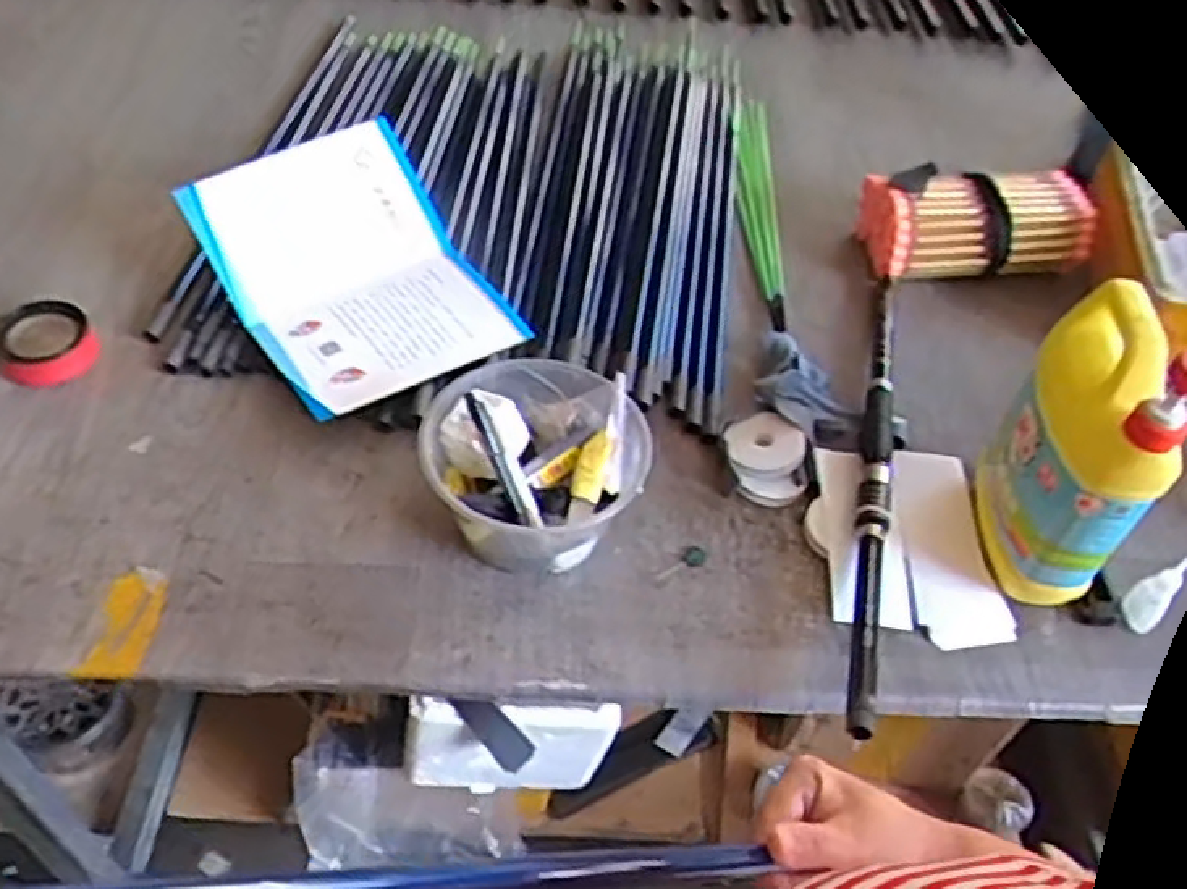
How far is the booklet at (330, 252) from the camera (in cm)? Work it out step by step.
Endpoints: (287, 147), (418, 385)
Actual size ≈ 24.7 cm
Size in pixels = √((418 - 287)² + (385 - 147)²) = 272 px
Focal length ≈ 1010 px
Depth = focal length · actual size / size in pixels = 1010 · 24.7 / 272 = 91.7 cm
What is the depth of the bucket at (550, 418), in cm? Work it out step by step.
Endpoints: (418, 462), (653, 462)
Actual size ≈ 18.1 cm
Size in pixels = 653 - 418 = 235 px
Depth = focal length · actual size / size in pixels = 1010 · 18.1 / 235 = 77.8 cm
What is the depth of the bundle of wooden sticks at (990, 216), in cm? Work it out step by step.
Endpoints: (855, 225), (1097, 216)
Actual size ≈ 25.3 cm
Size in pixels = √((1097 - 855)² + (225 - 216)²) = 242 px
Depth = focal length · actual size / size in pixels = 1010 · 25.3 / 242 = 105.6 cm
